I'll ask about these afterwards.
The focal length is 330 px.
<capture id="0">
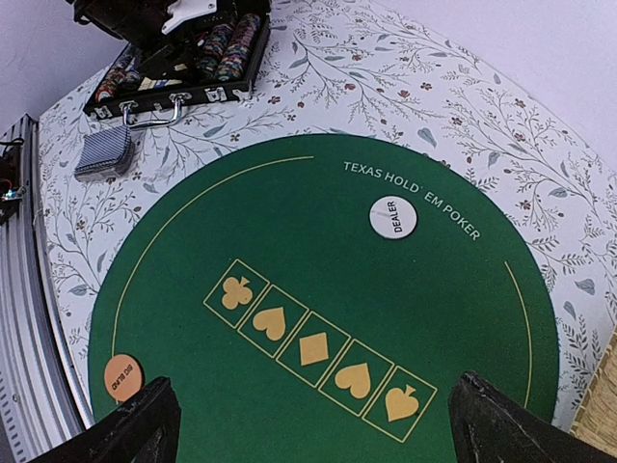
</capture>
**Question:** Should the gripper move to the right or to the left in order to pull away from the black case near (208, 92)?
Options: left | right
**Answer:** right

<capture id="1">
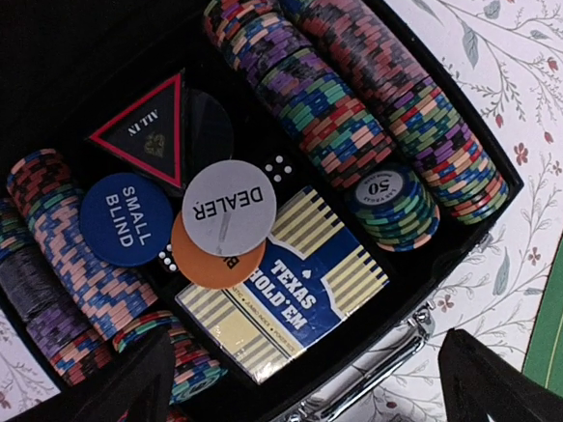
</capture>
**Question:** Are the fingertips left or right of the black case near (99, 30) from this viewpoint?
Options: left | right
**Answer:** right

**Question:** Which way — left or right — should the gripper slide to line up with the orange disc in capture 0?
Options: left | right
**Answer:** left

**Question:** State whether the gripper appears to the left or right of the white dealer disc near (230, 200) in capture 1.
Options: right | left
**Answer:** right

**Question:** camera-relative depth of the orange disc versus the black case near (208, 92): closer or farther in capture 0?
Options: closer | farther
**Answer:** closer

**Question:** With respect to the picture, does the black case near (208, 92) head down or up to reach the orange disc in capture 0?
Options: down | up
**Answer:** down

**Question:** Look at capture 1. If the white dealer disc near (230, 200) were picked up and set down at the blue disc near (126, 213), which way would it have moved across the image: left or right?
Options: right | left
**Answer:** left

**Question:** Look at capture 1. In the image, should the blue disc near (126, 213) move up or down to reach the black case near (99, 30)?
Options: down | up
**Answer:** up

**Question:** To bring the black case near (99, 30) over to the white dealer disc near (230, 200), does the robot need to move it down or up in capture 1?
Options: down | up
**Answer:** down

